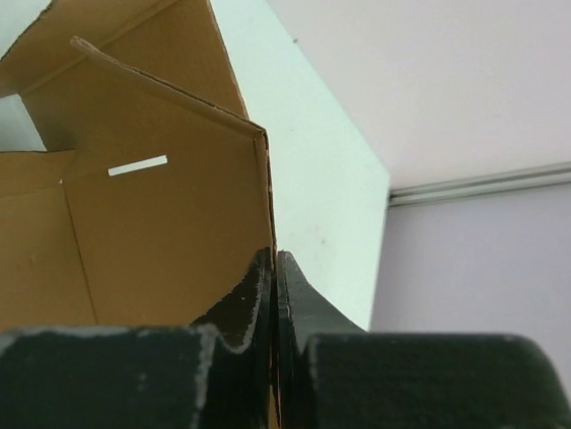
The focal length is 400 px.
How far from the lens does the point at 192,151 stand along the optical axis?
188mm

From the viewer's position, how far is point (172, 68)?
0.17 m

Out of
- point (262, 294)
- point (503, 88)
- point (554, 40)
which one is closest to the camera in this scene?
point (262, 294)

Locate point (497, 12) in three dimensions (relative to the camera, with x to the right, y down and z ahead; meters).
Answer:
(0.241, -0.231, 0.461)

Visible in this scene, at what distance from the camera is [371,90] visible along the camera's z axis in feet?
2.01

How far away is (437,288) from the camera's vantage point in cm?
68.7

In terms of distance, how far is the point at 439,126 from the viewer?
0.64 m

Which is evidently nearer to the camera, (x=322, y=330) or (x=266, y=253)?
(x=322, y=330)

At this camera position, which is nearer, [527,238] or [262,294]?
[262,294]

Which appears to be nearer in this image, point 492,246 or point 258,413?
point 258,413

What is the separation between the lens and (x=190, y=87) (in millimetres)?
171

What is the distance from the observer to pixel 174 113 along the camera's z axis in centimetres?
18.3

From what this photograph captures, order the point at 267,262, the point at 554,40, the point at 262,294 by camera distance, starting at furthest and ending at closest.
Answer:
the point at 554,40 > the point at 267,262 > the point at 262,294

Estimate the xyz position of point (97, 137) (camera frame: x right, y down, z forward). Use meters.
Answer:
(-0.108, -0.044, 0.225)

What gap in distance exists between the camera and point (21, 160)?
233mm

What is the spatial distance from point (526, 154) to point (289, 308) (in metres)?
0.69

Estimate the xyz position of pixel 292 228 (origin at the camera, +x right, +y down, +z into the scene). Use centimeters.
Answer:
(0.7, 1.7, 52.1)

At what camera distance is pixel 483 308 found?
0.63 metres

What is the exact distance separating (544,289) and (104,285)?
1.973 ft

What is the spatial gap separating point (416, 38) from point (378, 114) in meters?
0.15

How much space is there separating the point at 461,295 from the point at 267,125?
1.391ft

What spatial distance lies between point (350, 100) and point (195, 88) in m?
0.51

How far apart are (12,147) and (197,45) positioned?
0.19 m
